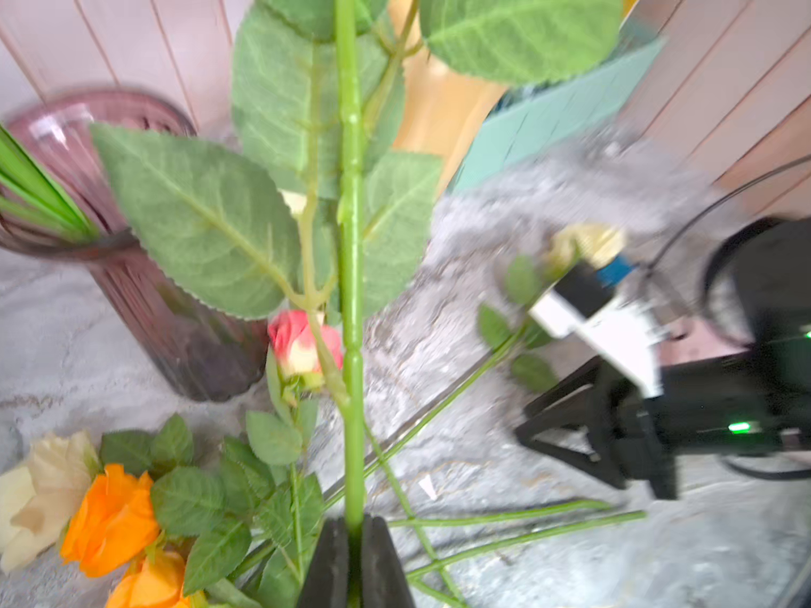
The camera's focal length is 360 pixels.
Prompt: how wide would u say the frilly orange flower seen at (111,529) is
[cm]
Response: 5.0

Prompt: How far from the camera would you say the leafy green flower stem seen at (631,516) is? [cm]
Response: 29.4

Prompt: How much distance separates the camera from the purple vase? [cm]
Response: 26.3

